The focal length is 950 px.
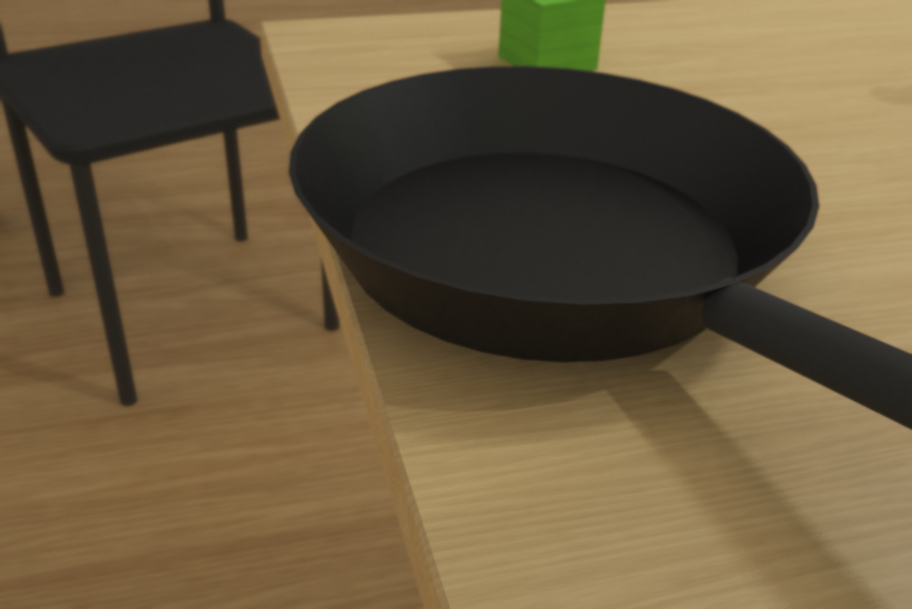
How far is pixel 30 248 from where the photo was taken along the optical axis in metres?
1.941

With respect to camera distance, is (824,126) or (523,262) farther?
(824,126)

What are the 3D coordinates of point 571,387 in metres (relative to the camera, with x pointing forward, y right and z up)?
(0.375, 0.045, -0.033)

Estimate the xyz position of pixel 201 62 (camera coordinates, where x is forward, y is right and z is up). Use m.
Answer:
(1.566, -0.417, 0.397)

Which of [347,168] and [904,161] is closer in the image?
[347,168]

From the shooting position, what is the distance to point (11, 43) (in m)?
2.909

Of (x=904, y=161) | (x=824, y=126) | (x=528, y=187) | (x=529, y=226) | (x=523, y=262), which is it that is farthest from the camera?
(x=824, y=126)

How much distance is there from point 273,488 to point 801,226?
1.131m

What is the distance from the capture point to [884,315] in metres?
0.425

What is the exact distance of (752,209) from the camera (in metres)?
0.463

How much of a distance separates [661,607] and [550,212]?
239 millimetres

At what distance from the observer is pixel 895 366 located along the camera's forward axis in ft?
0.982

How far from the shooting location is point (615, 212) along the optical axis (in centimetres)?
48.7

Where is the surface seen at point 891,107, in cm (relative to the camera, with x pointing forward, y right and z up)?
(62.8, 28.6, 13.0)

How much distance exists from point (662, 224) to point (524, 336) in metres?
0.143

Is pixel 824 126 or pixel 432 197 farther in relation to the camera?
pixel 824 126

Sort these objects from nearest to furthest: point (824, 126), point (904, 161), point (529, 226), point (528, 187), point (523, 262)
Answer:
point (523, 262), point (529, 226), point (528, 187), point (904, 161), point (824, 126)

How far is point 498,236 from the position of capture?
0.463 metres

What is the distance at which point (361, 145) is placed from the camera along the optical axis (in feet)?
1.621

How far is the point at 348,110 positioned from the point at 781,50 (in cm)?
38.2

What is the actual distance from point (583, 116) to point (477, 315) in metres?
0.216

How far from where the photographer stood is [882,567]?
30.5cm

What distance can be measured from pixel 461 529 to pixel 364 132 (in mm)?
251
